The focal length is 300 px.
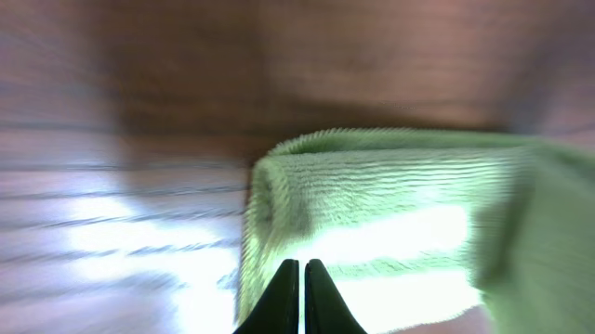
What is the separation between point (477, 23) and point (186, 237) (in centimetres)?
16.1

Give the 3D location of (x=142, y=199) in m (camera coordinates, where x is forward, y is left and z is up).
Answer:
(0.110, 0.057, -0.012)

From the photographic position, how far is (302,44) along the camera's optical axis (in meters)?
0.113

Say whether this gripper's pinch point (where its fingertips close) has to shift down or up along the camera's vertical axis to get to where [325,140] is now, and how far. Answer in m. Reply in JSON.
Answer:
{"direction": "up", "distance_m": 0.045}

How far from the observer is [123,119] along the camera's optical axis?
100mm

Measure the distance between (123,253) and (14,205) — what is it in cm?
3.7

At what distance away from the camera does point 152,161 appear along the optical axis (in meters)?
0.107

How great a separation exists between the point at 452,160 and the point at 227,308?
4.95 inches

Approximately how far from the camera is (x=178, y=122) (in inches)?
4.19

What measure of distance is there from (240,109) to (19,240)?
8.6cm

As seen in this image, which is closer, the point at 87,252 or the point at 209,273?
the point at 87,252

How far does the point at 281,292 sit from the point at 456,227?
0.131 metres

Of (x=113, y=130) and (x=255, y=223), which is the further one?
(x=255, y=223)

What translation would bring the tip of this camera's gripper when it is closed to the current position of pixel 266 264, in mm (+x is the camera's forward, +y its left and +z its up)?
(36, 13, -9)

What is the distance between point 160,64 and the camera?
0.324ft

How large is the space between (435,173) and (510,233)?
0.070m

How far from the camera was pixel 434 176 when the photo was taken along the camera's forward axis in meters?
0.141

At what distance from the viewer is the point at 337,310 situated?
0.062 m

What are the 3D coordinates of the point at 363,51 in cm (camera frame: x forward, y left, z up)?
(12.3, -2.6, 4.8)

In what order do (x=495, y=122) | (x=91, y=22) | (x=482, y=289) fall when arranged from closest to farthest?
(x=91, y=22)
(x=495, y=122)
(x=482, y=289)

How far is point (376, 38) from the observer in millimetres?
123

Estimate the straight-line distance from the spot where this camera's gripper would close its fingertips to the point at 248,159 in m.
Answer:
0.048

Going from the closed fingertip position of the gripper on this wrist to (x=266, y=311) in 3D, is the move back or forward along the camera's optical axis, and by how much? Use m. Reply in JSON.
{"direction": "back", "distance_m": 0.034}

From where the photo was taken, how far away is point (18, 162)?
0.305 ft

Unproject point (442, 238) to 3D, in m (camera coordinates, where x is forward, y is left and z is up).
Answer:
(0.164, -0.078, -0.039)

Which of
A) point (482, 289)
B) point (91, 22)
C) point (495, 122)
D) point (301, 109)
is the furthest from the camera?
point (482, 289)

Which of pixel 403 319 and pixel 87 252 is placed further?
pixel 403 319
